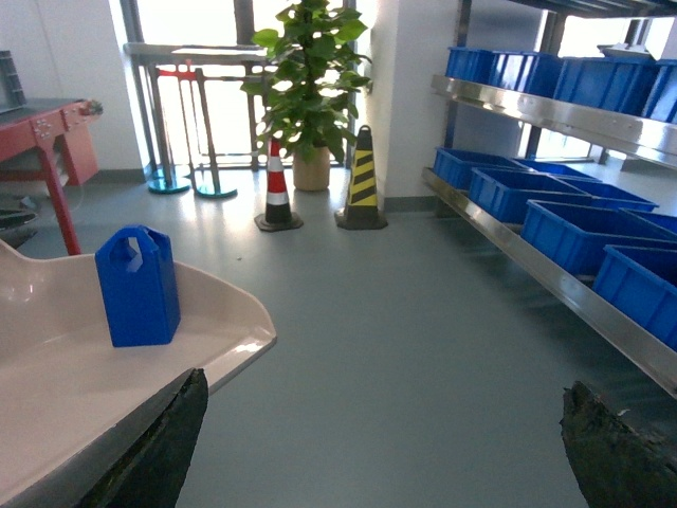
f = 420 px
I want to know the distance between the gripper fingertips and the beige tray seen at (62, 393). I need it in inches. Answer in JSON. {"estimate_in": 11.1}
